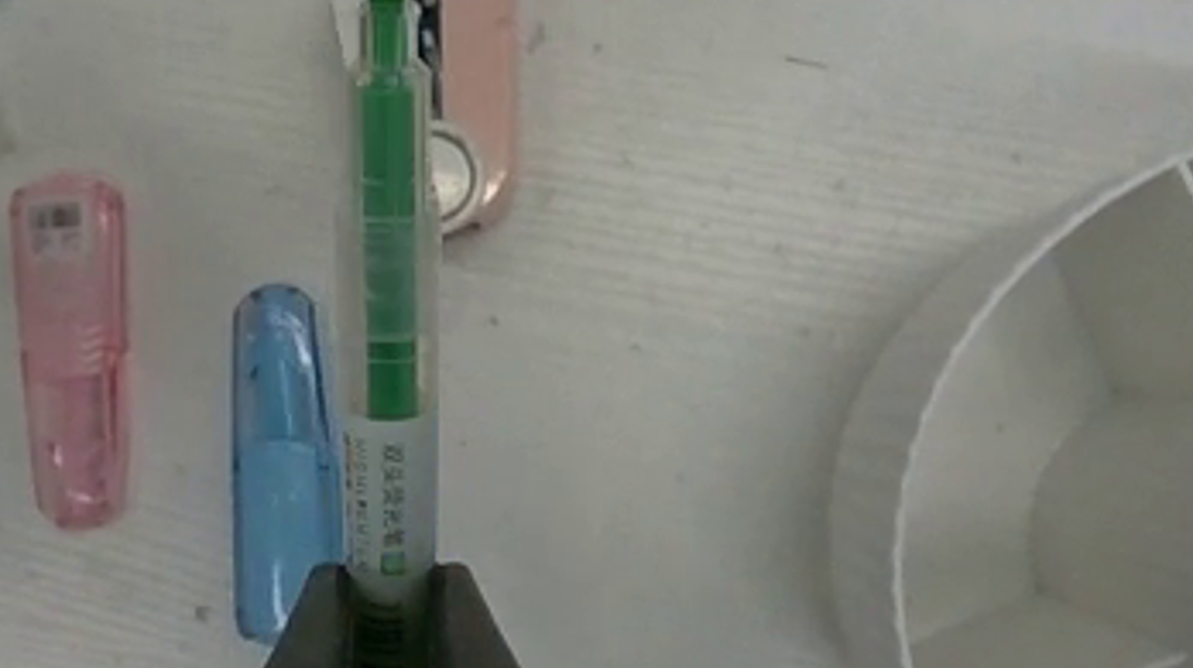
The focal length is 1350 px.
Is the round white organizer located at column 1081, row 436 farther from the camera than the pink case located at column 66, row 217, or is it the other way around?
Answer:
My answer is the pink case.
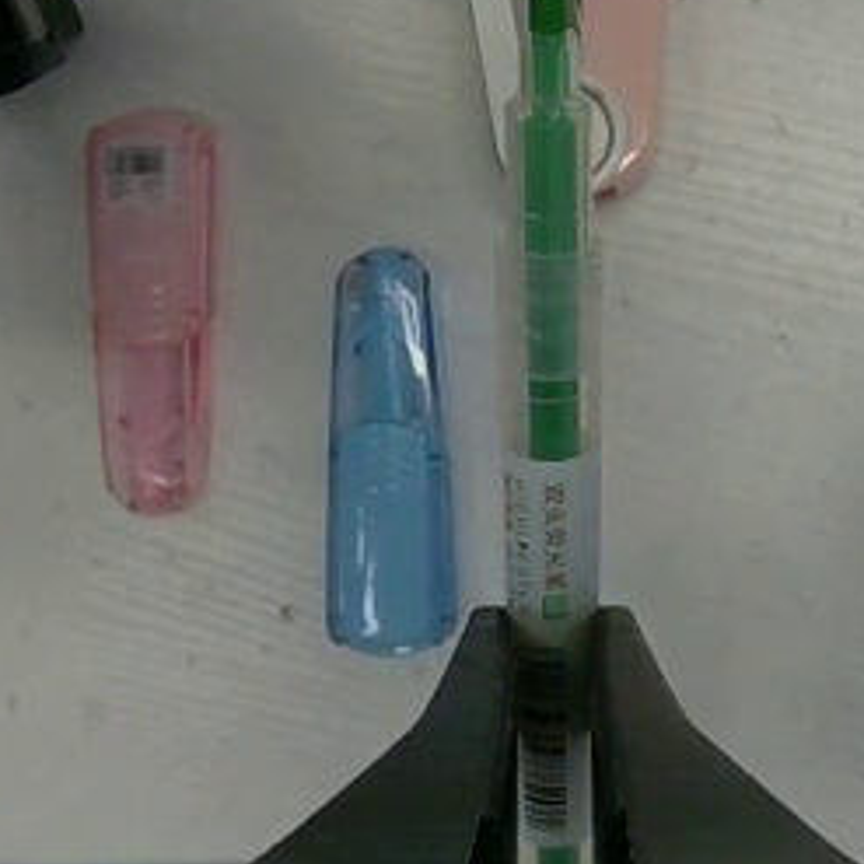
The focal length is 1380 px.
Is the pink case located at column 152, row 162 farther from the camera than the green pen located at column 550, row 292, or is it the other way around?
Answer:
My answer is the pink case.
